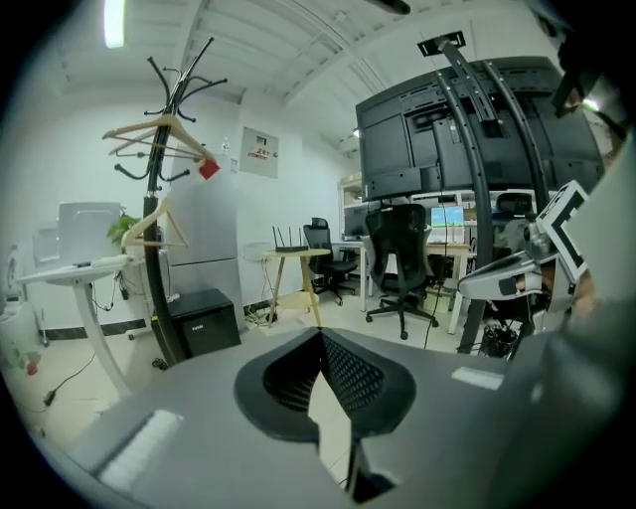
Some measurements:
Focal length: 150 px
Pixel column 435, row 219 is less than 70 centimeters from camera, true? No
